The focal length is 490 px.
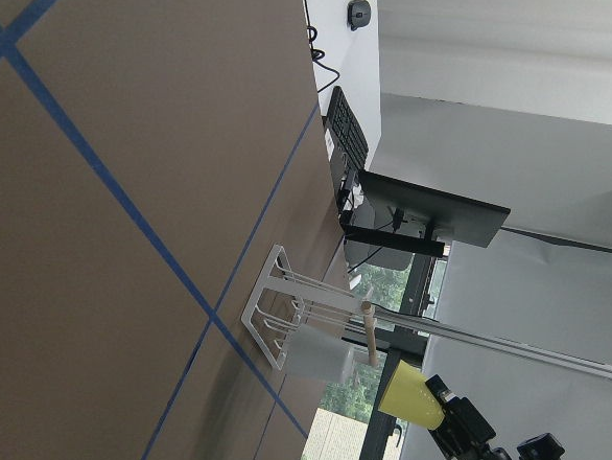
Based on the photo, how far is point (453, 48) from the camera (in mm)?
2410

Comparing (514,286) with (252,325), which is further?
(514,286)

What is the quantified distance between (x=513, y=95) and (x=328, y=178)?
5.480 ft

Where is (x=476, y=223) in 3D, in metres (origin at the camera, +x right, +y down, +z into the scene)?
(0.386, -0.015, 1.091)

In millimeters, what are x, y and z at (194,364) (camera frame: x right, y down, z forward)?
(-135, 163, 591)

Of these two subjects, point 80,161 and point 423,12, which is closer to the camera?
point 80,161

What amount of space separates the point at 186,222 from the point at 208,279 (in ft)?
0.32

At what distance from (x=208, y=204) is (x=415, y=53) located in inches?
86.19

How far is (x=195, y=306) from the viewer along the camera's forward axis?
56.4 cm

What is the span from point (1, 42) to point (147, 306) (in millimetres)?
266

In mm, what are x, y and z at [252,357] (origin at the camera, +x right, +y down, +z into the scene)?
(-85, 200, 767)

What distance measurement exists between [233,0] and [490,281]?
8.759ft

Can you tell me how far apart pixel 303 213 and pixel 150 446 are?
0.44 m

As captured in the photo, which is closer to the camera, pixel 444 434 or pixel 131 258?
pixel 131 258

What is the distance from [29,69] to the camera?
30.4 cm

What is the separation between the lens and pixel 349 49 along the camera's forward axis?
48.69 inches

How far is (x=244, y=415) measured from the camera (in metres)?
0.79

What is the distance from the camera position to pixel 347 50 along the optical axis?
4.006 feet

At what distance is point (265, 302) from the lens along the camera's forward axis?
76.8cm

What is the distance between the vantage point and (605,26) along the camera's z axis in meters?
2.19

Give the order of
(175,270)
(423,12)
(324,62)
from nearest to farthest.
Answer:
(175,270), (324,62), (423,12)

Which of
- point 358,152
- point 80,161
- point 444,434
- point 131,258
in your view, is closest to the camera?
point 80,161

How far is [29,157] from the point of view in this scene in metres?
0.32
